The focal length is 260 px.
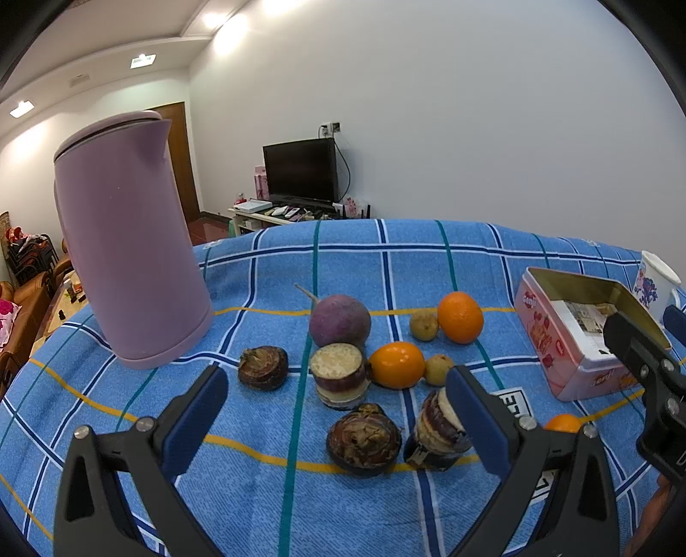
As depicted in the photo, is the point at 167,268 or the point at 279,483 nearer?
the point at 279,483

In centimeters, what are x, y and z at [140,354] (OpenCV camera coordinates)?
(-19.0, 5.9, 19.9)

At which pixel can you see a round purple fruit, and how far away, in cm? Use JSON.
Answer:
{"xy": [340, 319], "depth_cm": 19.5}

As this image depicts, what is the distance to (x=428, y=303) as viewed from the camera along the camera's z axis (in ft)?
0.883

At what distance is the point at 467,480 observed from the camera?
115 millimetres

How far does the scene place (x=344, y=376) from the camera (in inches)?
6.28

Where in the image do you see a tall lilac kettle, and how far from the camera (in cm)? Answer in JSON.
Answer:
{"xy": [128, 239], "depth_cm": 16.2}

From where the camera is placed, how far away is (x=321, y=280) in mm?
289

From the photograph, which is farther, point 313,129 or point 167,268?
point 313,129

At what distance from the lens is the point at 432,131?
3.760 feet

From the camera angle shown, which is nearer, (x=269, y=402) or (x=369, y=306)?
(x=269, y=402)

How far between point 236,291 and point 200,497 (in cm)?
23.9

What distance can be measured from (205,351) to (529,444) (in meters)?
0.245

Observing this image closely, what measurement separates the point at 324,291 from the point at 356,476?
7.55 inches

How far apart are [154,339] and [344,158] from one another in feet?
5.373

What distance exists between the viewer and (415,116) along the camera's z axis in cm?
116.4

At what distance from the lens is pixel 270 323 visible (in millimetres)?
253

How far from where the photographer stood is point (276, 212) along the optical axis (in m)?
1.903

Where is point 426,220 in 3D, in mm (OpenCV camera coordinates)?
(120, -97, 324)
